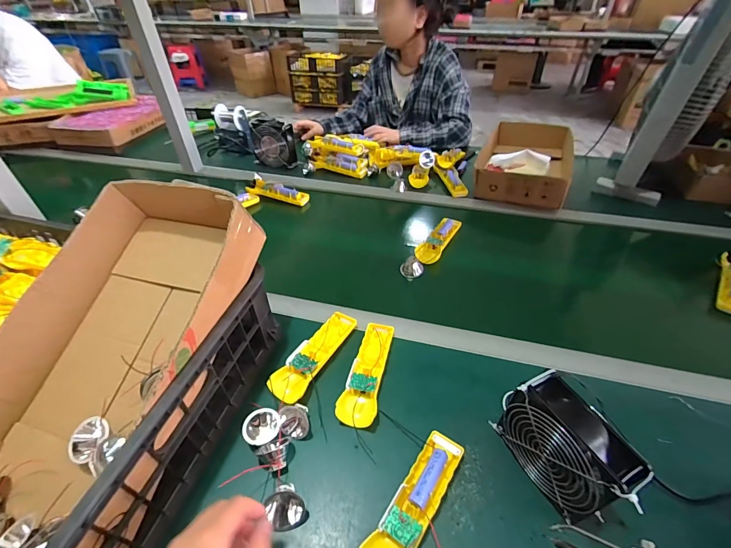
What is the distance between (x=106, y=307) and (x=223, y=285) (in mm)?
189

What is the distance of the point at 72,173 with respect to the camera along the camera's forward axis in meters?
1.310

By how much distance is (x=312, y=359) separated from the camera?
1.641 ft

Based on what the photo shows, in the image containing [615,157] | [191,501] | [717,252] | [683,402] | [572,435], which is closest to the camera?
[572,435]

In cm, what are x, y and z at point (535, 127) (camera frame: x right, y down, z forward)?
(55.4, -47.6, 112.0)

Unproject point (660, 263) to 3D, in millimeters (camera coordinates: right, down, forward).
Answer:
(746, -28, 859)

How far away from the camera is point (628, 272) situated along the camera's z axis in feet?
3.365

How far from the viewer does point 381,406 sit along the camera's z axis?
1.532 ft

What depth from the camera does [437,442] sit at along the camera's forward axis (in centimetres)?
41.7

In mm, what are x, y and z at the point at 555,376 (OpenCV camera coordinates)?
(203, 109, 364)

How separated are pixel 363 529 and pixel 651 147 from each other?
95.1 cm

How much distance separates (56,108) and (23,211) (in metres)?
0.830

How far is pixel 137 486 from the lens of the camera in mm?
337

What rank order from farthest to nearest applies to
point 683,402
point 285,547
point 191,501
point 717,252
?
point 717,252 → point 683,402 → point 191,501 → point 285,547

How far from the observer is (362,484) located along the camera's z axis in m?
0.401

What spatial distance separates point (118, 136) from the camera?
1.098m

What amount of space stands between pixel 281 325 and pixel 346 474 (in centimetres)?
25.7

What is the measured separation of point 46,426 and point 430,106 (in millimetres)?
1250

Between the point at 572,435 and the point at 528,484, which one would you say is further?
the point at 528,484

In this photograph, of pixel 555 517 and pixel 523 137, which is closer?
pixel 555 517

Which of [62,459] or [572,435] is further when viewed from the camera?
[62,459]

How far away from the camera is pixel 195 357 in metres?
0.381

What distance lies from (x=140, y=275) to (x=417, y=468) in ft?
1.482
